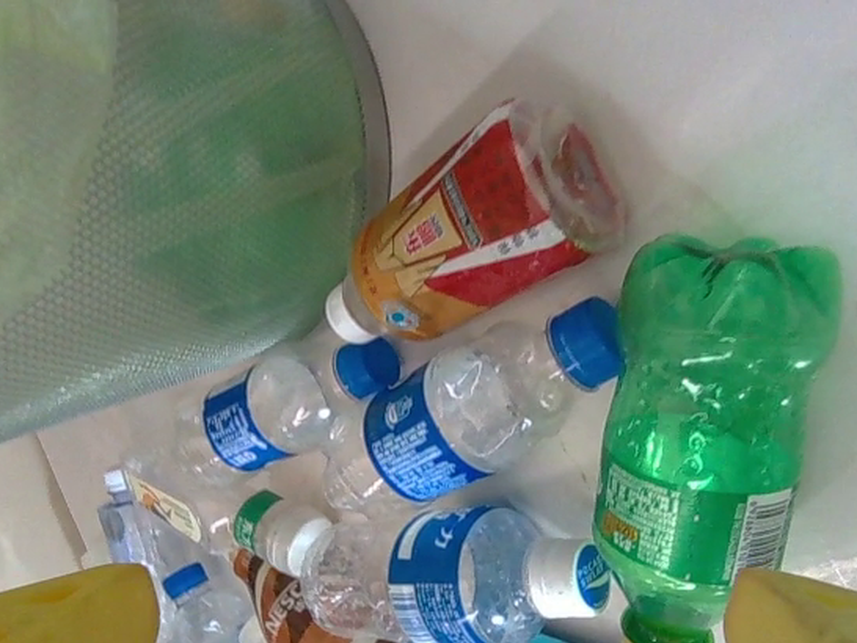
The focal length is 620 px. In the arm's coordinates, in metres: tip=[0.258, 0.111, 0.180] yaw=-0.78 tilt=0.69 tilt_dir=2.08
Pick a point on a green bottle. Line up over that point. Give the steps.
Green bottle: pixel (727, 328)
Spot straight below the gripper: (683, 406)
Error right in the picture ≈ 0.009 m
Error up in the picture ≈ 0.024 m
Picture right, in the arm's axes = (cos(yaw), sin(yaw)) = (cos(-0.78), sin(-0.78)) = (0.711, -0.703)
Picture up, in the arm's axes = (-sin(yaw), cos(yaw)) = (0.703, 0.711)
Move = error right × picture right + error up × picture up = 0.009 × (0.711, -0.703) + 0.024 × (0.703, 0.711) = (0.023, 0.011) m
Target = tip + move = (0.258, 0.111) + (0.023, 0.011) = (0.281, 0.122) m
Length of the move = √(0.023² + 0.011²) = 0.025 m
Lined up before moving (within 0.02 m)? 0.025 ≥ 0.02, so no
